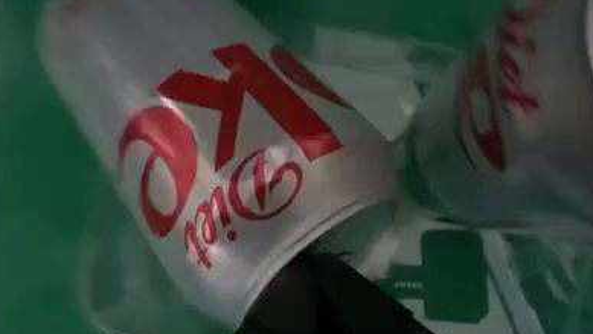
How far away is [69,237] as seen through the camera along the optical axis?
0.687 ft

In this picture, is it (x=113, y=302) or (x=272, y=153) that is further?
(x=113, y=302)

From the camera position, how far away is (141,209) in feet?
0.368

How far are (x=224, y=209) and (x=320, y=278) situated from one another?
0.025 metres

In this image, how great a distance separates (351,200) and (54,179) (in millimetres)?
165

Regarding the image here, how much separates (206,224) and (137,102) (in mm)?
34

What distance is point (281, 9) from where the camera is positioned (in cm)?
21.1

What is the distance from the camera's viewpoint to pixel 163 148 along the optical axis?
10.8 centimetres

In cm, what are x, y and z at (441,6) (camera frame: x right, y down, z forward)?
(5.8, -6.4, 20.6)

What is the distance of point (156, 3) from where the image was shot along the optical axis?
0.121 meters

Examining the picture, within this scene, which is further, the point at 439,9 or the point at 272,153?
the point at 439,9

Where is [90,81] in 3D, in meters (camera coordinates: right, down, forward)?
(-0.051, -0.021, 0.120)

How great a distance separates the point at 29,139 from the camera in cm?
21.6

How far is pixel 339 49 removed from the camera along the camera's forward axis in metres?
0.208

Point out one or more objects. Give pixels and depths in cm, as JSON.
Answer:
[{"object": "tipped silver-grey soda can", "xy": [214, 165], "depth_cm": 10.3}]

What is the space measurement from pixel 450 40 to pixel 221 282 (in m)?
0.148

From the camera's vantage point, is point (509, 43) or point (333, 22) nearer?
point (509, 43)

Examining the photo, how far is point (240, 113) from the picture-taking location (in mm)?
106
